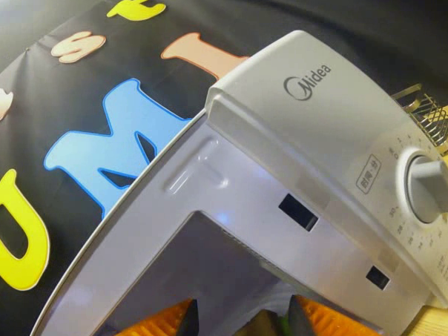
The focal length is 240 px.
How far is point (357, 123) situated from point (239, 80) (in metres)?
0.055

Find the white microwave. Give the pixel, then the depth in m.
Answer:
(324, 150), 0.090 m

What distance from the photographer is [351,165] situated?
0.091 m

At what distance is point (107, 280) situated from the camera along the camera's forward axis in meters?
0.090

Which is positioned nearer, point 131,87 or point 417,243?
point 417,243

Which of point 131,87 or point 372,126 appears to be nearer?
point 372,126

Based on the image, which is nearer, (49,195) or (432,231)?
(432,231)

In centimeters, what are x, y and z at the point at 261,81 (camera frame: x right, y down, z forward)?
(1.4, -4.1, 9.3)

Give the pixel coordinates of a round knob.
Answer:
[431,187]

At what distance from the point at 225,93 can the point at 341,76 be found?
0.059 metres

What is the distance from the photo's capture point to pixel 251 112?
9.2 cm

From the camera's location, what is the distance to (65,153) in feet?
1.747

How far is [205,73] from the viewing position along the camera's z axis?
61.2 centimetres

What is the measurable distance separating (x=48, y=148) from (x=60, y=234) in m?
0.265

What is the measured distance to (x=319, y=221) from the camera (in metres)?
0.110

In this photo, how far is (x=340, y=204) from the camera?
0.096 meters

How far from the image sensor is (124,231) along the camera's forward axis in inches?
3.80

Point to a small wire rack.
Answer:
(431, 117)

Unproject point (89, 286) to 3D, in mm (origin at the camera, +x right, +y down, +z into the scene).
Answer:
(-65, 59, 88)

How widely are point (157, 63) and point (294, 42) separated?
0.622 metres
